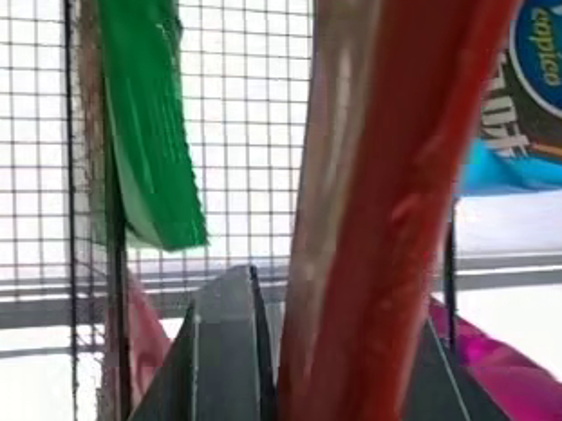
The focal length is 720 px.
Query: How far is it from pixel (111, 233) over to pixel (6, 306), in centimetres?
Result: 59.0cm
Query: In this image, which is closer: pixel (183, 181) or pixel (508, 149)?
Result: pixel (183, 181)
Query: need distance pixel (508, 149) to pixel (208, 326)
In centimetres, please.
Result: 17.8cm
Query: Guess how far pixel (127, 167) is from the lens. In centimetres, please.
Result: 16.6cm
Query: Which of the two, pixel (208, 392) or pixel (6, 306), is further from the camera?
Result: pixel (6, 306)
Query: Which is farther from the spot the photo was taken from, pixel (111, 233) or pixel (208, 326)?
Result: pixel (111, 233)
